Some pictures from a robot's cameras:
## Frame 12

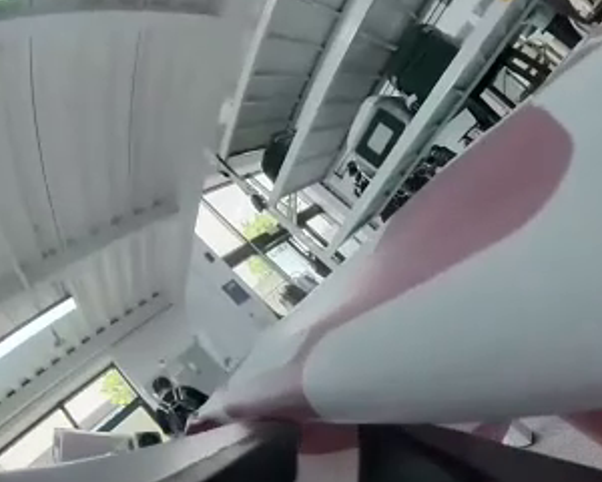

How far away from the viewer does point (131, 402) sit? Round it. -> 3.5 metres.
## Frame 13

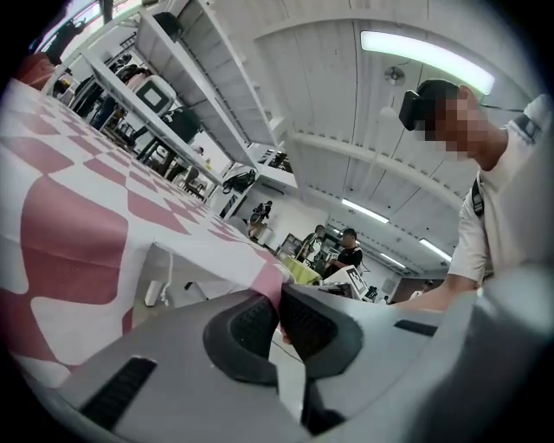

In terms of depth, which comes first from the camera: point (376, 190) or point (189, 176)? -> Point (189, 176).
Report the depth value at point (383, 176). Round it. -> 2.1 metres.
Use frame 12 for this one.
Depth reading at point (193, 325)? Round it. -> 4.3 metres.
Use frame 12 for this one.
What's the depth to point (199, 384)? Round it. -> 3.5 metres.
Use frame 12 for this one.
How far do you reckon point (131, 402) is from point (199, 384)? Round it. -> 1.0 metres.
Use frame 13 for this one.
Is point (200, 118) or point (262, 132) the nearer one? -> Point (200, 118).
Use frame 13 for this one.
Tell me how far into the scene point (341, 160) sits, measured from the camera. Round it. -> 2.4 metres.
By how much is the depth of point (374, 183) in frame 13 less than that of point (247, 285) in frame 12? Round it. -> 2.8 metres.
